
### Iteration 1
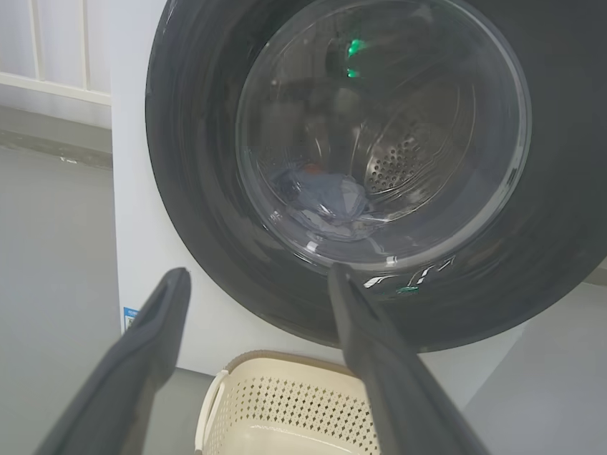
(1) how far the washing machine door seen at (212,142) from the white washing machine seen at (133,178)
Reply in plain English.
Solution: I get 12.8 cm.
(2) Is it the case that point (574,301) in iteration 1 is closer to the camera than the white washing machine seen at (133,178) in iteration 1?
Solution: No.
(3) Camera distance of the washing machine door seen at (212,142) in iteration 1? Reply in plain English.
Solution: About 40.6 cm from the camera.

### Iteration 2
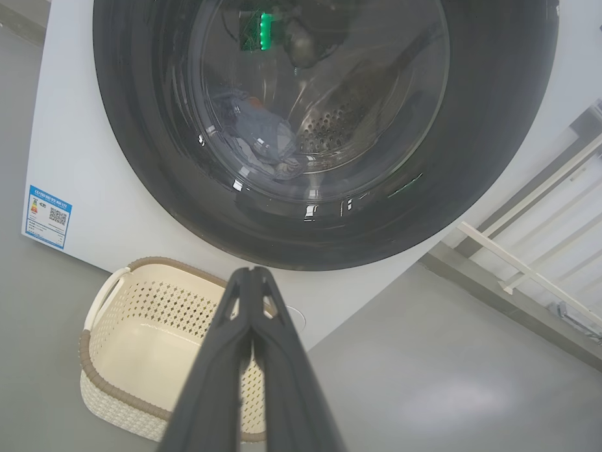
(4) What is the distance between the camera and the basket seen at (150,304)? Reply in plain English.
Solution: About 53.4 cm from the camera.
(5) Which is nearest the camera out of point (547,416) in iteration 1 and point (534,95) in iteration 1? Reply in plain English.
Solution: point (534,95) in iteration 1
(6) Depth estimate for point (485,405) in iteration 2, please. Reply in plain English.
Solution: The camera is 104.4 cm from point (485,405) in iteration 2.
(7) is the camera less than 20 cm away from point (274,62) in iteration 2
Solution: No.
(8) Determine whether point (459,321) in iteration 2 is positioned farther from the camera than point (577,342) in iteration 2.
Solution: No.
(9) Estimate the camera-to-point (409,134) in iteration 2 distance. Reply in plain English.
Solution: Depth: 41.8 cm.
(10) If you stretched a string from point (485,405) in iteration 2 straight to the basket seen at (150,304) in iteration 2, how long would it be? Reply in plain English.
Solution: I'd say 110.1 cm.
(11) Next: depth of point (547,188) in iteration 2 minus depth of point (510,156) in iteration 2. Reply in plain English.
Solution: It's 123.6 cm farther away.
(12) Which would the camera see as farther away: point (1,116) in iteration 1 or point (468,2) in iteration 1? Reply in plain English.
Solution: Point (1,116) in iteration 1 is the farther one.
